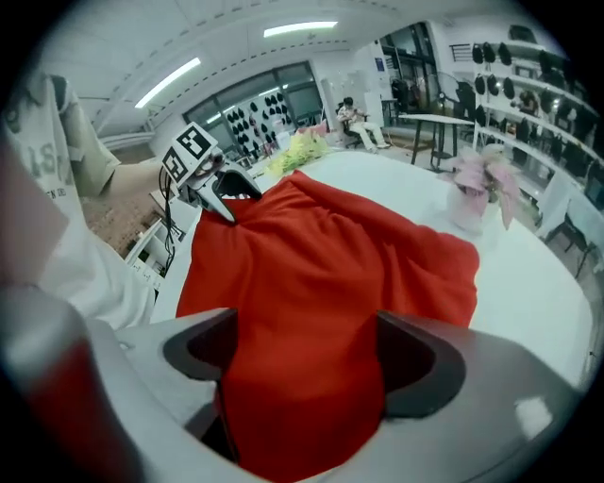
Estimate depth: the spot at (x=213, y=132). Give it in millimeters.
2916 millimeters
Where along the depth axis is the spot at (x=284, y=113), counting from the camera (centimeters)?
308.5 centimeters
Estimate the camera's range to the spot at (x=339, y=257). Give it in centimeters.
14.1 centimeters
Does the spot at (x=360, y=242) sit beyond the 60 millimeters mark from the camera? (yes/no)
yes
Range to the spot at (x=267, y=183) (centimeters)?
42.4 centimeters
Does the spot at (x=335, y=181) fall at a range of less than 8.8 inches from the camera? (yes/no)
no
